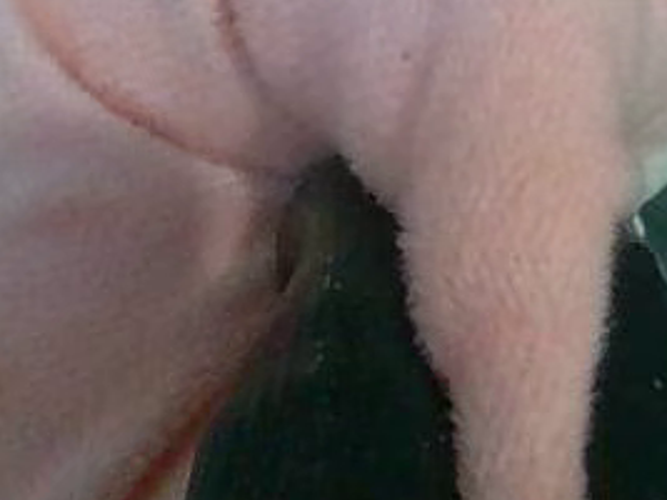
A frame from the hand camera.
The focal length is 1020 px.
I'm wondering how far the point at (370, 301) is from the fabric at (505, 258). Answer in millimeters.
9 millimeters
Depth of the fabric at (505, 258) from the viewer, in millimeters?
62 millimeters
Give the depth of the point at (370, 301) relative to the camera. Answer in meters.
0.066 meters
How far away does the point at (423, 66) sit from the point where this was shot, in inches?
2.8 inches
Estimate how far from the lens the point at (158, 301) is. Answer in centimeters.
10.1 centimeters
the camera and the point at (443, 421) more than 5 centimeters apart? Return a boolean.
true
